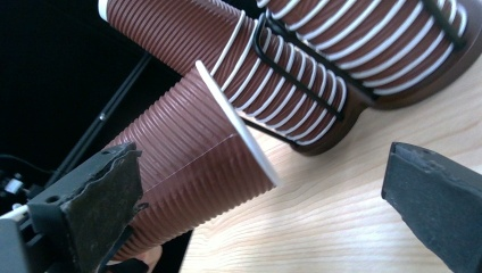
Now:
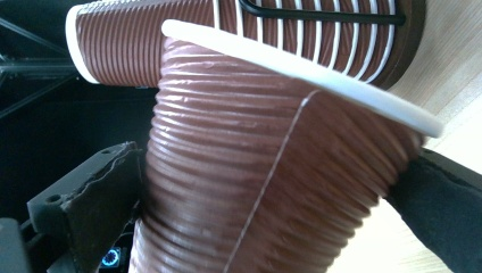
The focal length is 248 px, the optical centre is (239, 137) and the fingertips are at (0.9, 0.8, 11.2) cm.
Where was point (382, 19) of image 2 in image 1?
[331, 110]
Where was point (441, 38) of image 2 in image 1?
[354, 143]
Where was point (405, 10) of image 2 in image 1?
[346, 113]
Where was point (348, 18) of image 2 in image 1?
[313, 96]
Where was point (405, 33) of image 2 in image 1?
[339, 127]
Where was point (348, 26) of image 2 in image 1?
[310, 100]
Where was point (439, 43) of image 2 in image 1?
[351, 145]
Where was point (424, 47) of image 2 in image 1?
[343, 142]
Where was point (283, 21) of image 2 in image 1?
[273, 71]
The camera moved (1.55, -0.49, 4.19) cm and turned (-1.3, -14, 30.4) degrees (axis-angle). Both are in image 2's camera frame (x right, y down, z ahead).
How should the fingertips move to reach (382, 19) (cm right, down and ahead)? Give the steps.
Match in image 1: (331, 110)
Lens distortion: small
Without the rotation = (331, 110) rotated by (1.3, 14, -30.4) degrees = (373, 36)
Disparity in y = 36 - 19 = 17 px
Pixels from centre = 36 - 137 = -101 px
Depth = (focal length * move down - pixels from centre * move ahead) / disparity = (248 * (-0.49) - (-101) * 4.19) / 17 = (-121.52 - (-423.19)) / 17 = 301.67 / 17 = 17.7 cm
Right of the camera = (x - centre x) * depth / focal length = (382 - 239) * 17.7 / 248 = 10.2 cm
Down from the camera = (y - centre y) * depth / focal length = (19 - 137) * 17.7 / 248 = -8.4 cm
From the fingertips = (right, down, depth) - fingertips = (10.2, -8.4, 17.7) - (0.9, 0.8, 11.2) = (9.3, -9.2, 6.5) cm
Between the fingers? no
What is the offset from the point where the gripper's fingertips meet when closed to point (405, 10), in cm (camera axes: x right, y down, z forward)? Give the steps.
Match in image 1: (346, 113)
Lens distortion: small, but the point shifts too little to triangulate reliably
Estimated depth: about 16.9 cm
Right of the camera = (x - centre x) * depth / focal length = (405 - 239) * 16.9 / 248 = 11.3 cm
Down from the camera = (y - centre y) * depth / focal length = (10 - 137) * 16.9 / 248 = -8.7 cm
From the fingertips = (right, down, depth) - fingertips = (11.3, -8.7, 16.9) - (0.9, 0.8, 11.2) = (10.4, -9.5, 5.7) cm
Between the fingers? no
